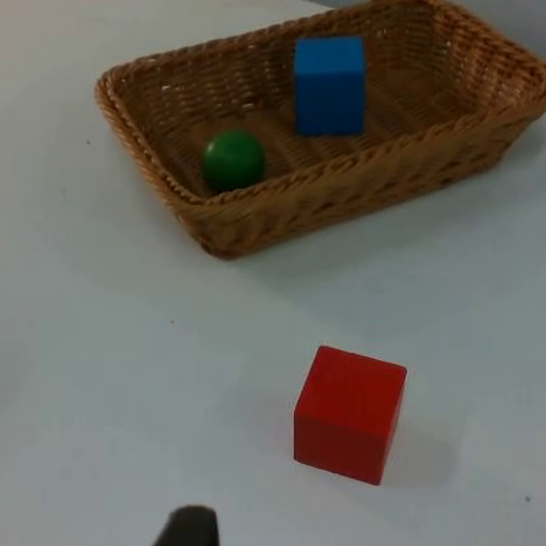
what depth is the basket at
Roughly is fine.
556 millimeters
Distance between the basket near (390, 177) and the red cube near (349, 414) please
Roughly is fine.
211 millimeters
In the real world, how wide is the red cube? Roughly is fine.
51 millimeters
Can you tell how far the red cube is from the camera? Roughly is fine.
413 millimeters
